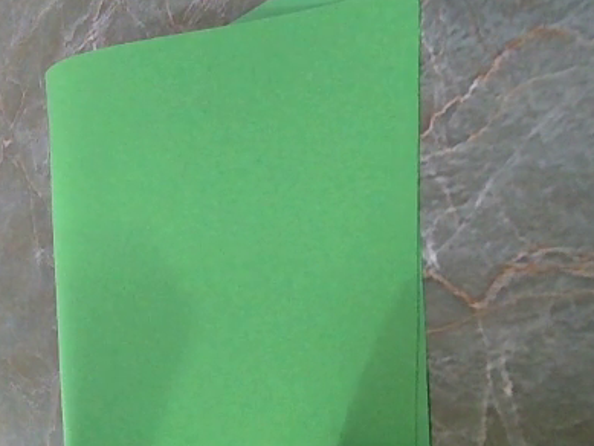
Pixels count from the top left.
**Tell me by how much the surface at [107, 180] is farther from the camera than the surface at [489, 31]. Measure in mm.**
About 59 mm.

**Which is at a greater distance from the camera, the surface at [138, 165] or the surface at [348, 315]?**
I think the surface at [138, 165].

**am i right that the surface at [115, 52] is further from camera than the surface at [306, 310]**
yes

**What's the camera depth reading for the surface at [359, 101] (mm)?**
89 mm from the camera.

